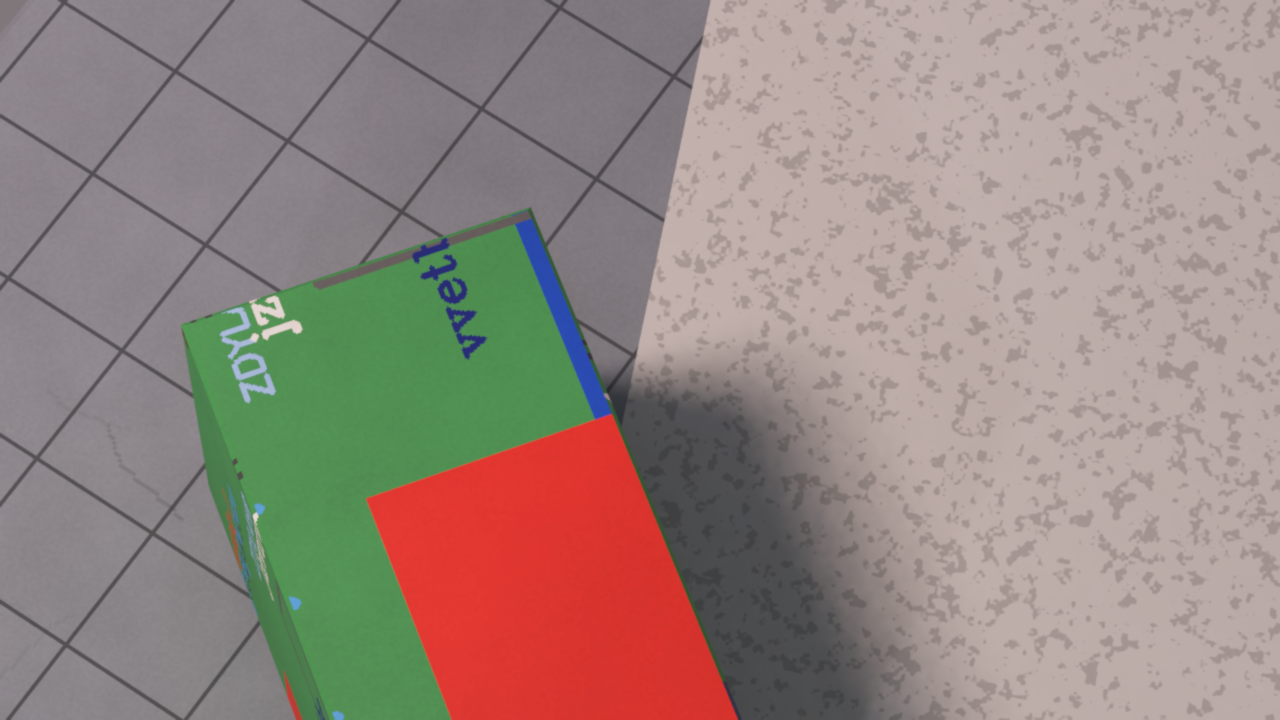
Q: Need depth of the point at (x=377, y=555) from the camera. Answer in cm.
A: 86.8
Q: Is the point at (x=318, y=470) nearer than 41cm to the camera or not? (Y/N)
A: N
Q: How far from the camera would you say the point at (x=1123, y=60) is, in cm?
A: 99.6
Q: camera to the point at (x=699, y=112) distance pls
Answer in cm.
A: 99.0
